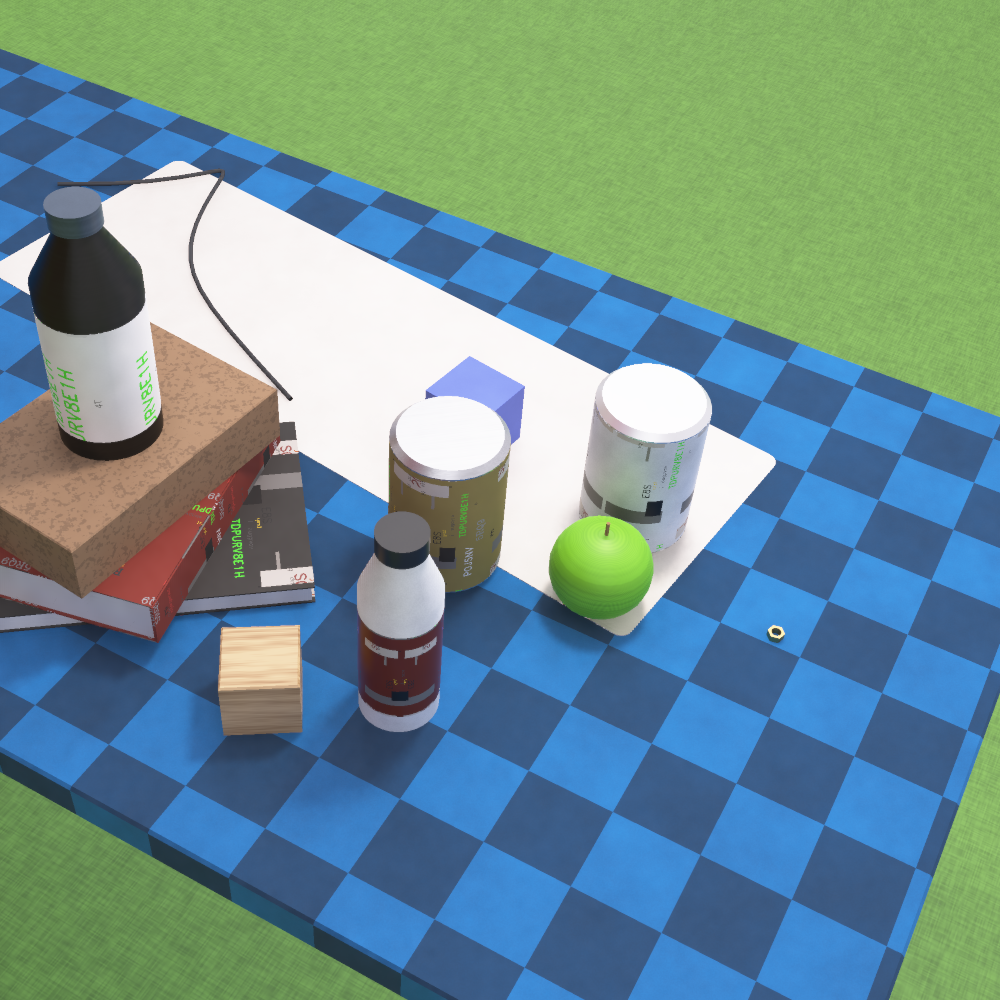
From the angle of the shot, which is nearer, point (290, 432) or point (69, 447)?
point (69, 447)

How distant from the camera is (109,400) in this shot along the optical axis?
2.709ft

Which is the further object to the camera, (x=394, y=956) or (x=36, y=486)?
(x=36, y=486)

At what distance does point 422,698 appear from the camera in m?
0.828

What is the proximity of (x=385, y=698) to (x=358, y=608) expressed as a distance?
0.065m

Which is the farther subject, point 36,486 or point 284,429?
point 284,429

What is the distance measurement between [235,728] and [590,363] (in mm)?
417

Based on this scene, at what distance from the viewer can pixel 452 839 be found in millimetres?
796

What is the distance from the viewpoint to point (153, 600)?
2.751 feet

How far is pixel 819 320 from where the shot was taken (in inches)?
93.35

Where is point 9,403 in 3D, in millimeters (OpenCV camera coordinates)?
(-350, -69, 1019)

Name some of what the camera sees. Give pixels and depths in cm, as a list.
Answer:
- bottle (94, 332): 78.9 cm
- cube (260, 680): 80.8 cm

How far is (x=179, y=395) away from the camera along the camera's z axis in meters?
0.903

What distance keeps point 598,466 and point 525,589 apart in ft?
0.305

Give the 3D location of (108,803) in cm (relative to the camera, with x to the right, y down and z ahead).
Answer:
(-21.9, 16.9, 79.8)

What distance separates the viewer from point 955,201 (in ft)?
8.689

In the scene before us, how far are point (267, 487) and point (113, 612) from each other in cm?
14.7

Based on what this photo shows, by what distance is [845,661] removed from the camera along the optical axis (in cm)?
90.3
